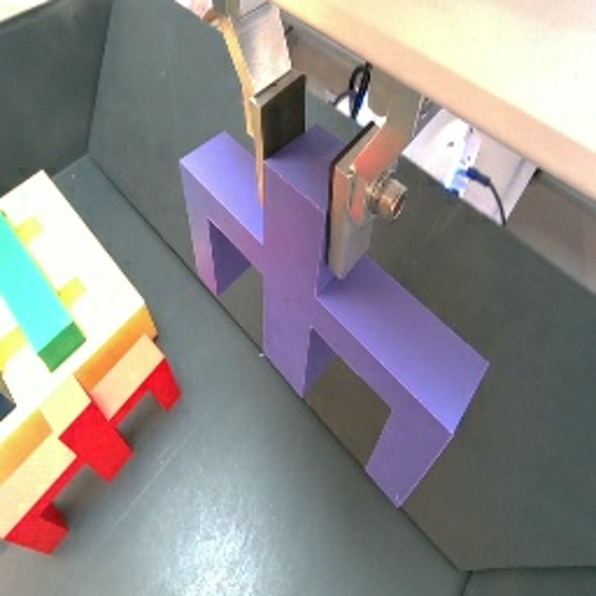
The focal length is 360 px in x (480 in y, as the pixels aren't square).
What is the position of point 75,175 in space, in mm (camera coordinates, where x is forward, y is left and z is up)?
(545, 326, 138)

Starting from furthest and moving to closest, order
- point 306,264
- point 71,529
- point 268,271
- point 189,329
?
point 189,329, point 71,529, point 268,271, point 306,264

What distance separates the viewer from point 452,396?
0.129 meters

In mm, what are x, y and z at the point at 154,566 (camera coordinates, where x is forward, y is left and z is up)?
(325, 123, -182)

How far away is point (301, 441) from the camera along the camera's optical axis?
14.89 inches

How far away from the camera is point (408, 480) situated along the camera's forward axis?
0.158 meters

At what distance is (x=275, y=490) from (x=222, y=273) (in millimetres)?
205

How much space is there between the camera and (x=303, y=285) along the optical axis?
0.494ft

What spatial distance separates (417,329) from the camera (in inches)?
5.62

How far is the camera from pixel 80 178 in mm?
542

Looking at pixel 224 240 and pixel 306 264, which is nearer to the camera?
pixel 306 264

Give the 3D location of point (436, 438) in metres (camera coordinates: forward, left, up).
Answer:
(0.130, -0.052, -0.038)

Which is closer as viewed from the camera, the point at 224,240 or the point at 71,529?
the point at 224,240

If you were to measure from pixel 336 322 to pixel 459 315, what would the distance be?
207 millimetres

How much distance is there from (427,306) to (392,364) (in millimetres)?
204

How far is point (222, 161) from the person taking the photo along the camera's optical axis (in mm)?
185

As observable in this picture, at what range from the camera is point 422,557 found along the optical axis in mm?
333

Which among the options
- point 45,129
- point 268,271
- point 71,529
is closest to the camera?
point 268,271

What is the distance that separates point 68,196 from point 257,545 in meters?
0.450

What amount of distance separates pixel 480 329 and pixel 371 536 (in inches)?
6.87

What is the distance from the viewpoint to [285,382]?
1.332 ft

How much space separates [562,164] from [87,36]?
621 millimetres

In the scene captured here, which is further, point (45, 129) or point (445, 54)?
point (45, 129)
